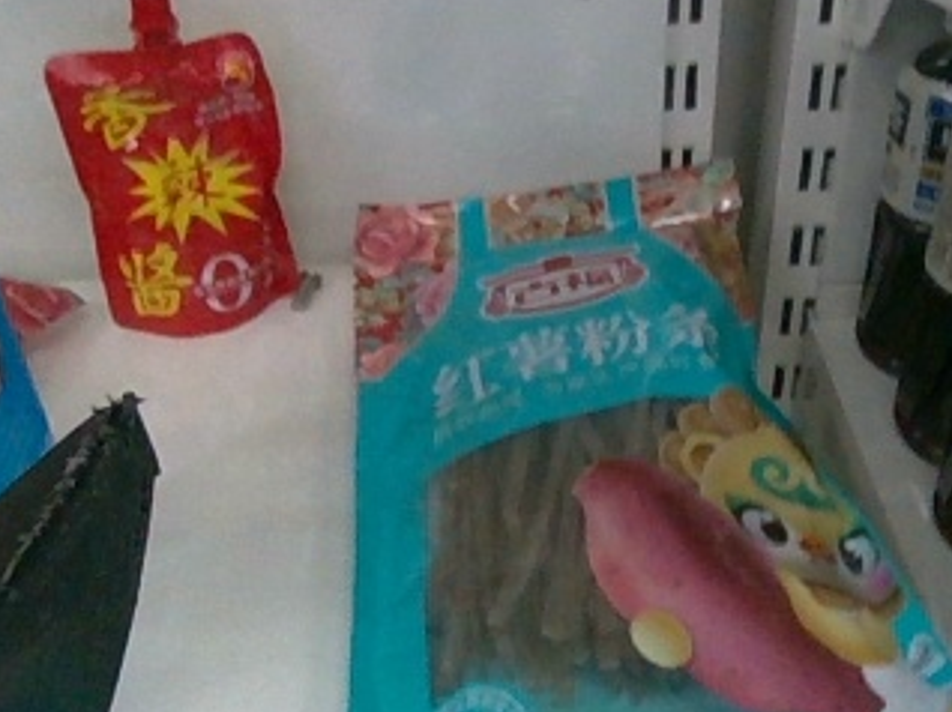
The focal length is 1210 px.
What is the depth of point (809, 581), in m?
0.40
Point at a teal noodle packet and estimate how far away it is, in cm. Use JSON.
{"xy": [645, 650], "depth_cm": 37.4}
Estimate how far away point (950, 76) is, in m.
0.56
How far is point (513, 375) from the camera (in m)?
0.50
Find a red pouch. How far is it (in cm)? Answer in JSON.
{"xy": [175, 133], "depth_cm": 55.5}
